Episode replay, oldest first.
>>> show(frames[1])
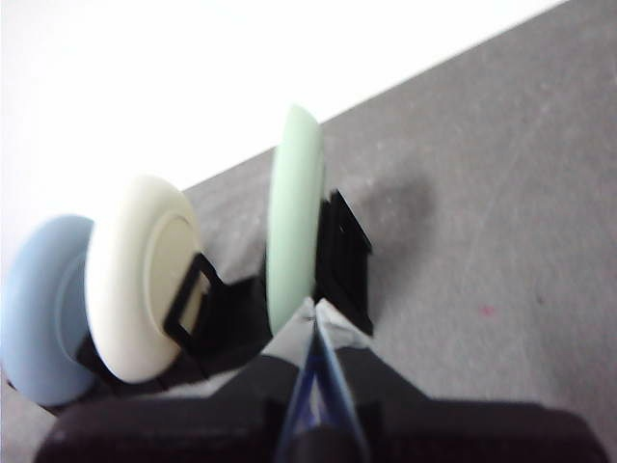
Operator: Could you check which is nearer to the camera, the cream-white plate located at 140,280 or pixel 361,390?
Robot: It's pixel 361,390.
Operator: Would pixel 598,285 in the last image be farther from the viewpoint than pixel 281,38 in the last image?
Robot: No.
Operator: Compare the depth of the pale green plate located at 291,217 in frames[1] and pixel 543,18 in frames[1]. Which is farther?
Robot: I'd go with pixel 543,18 in frames[1].
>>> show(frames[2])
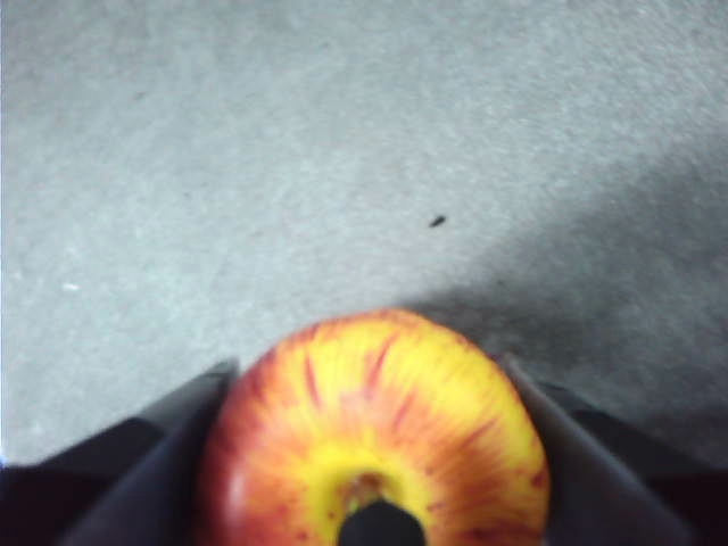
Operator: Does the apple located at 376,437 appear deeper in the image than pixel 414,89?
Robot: No.
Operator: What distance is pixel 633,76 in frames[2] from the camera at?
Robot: About 14.2 cm.
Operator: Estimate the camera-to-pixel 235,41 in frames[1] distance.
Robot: Around 71.8 cm.
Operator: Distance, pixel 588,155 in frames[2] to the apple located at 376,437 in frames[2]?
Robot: Around 10.2 cm, point to point.
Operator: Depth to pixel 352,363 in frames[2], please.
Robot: It's 8.7 cm away.
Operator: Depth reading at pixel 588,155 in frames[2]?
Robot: About 14.2 cm.
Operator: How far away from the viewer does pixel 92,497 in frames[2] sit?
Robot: 7.1 cm.
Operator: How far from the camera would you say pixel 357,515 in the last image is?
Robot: I'd estimate 7.3 cm.
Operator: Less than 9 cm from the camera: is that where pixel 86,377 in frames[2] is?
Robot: No.
